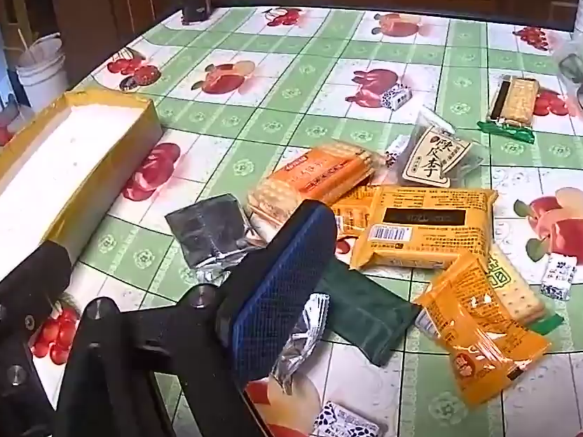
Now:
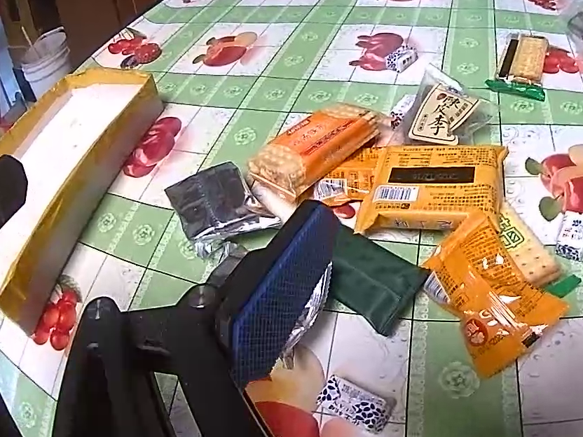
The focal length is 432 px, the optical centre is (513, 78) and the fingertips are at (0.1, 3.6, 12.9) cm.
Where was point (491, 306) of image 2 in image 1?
[479, 342]
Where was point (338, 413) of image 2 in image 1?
out of view
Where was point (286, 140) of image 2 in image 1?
[284, 176]
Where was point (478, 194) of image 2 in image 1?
[468, 236]
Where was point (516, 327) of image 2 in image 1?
[502, 362]
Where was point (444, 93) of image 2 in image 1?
[437, 136]
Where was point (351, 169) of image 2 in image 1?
[347, 207]
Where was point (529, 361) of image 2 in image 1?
[513, 393]
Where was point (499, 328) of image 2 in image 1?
[486, 362]
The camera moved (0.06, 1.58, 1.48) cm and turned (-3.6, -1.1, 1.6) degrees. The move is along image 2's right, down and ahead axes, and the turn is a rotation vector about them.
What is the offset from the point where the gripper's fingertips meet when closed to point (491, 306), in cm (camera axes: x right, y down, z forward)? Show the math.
In image 1: (479, 342)
Lens distortion: too large to triangulate
Estimated depth ≈ 20.8 cm
Right of the camera ≈ -1.2 cm
Down from the camera ≈ 12.2 cm
From the fingertips = (right, down, depth) - fingertips = (-1.2, 12.2, 20.8) - (0.1, 3.6, 12.9) = (-1.3, 8.6, 7.9) cm
Between the fingers? no
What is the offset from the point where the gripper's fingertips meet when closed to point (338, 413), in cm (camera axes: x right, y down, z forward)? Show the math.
In image 1: out of view, so can't triangulate
Estimated depth ≈ 15.3 cm
Right of the camera ≈ -8.7 cm
Down from the camera ≈ 16.6 cm
From the fingertips = (right, down, depth) - fingertips = (-8.7, 16.6, 15.3) - (0.1, 3.6, 12.9) = (-8.8, 13.0, 2.4) cm
Between the fingers? no
